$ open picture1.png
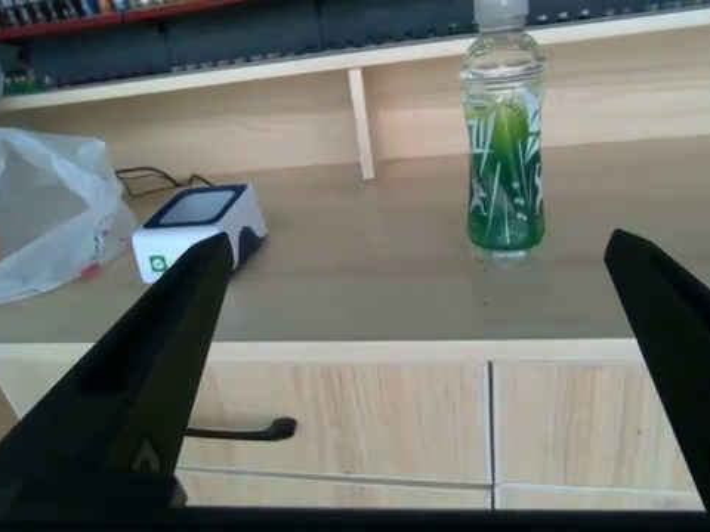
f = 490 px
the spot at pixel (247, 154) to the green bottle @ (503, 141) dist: 56.8 centimetres
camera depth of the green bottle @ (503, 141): 37.9 centimetres
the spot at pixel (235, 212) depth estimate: 50.2 centimetres
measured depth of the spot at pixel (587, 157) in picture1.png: 66.9 centimetres
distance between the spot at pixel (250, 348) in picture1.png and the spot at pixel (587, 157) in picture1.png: 54.9 centimetres
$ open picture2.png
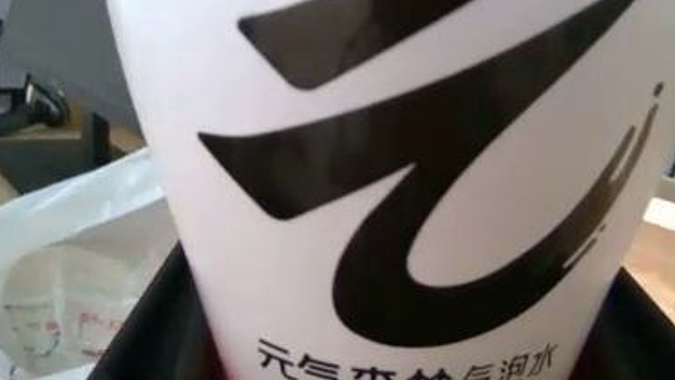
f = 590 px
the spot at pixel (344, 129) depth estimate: 5.5 centimetres
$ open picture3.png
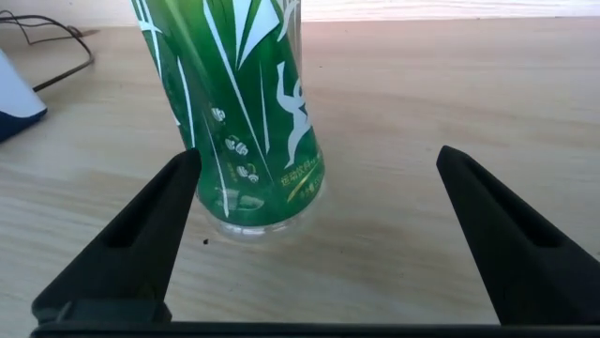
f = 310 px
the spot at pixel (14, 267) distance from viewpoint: 16.5 centimetres
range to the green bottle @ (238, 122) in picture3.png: 11.6 centimetres
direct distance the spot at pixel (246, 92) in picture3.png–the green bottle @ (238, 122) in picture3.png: 1.3 centimetres
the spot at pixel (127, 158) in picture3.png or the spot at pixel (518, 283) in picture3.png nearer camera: The spot at pixel (518, 283) in picture3.png
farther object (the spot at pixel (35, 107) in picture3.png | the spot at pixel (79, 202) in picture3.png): The spot at pixel (35, 107) in picture3.png
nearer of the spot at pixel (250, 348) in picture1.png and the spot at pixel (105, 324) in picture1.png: The spot at pixel (250, 348) in picture1.png
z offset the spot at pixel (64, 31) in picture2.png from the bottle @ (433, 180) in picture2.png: 69.0 centimetres
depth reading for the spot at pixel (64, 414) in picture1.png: 7.3 centimetres
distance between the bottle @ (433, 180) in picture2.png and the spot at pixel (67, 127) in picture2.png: 99.0 centimetres
